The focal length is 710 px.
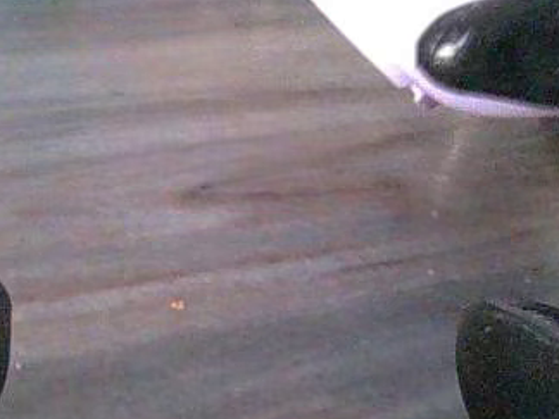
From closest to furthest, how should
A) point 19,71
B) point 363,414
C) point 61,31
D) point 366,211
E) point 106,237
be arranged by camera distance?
point 363,414 < point 106,237 < point 366,211 < point 19,71 < point 61,31

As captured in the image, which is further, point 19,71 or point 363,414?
point 19,71

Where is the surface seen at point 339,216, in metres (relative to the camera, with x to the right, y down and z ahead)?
(0.017, 0.002, 0.210)

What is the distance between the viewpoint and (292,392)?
145 millimetres

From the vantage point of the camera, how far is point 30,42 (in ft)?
0.98

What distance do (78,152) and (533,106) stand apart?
0.14m

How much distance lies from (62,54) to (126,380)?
19.3 cm

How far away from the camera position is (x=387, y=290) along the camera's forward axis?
0.18 metres

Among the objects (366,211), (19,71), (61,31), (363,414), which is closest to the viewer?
(363,414)

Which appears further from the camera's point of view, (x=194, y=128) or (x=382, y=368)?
(x=194, y=128)

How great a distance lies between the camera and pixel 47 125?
0.767ft

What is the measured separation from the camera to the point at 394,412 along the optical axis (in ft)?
0.48

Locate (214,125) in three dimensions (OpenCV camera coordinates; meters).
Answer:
(-0.024, -0.030, 0.251)

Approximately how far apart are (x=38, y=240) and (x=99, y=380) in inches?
2.10

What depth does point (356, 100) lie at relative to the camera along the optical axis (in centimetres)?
28.8

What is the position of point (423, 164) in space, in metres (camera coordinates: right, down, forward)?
(0.048, -0.015, 0.247)

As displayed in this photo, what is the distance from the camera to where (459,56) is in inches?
5.31

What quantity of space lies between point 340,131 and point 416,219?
5.8 centimetres

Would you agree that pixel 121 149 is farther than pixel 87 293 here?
Yes

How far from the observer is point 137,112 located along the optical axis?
0.25m

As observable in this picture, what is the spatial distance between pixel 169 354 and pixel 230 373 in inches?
0.55

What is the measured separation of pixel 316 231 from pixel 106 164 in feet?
0.23

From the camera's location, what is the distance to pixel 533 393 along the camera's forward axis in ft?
0.28
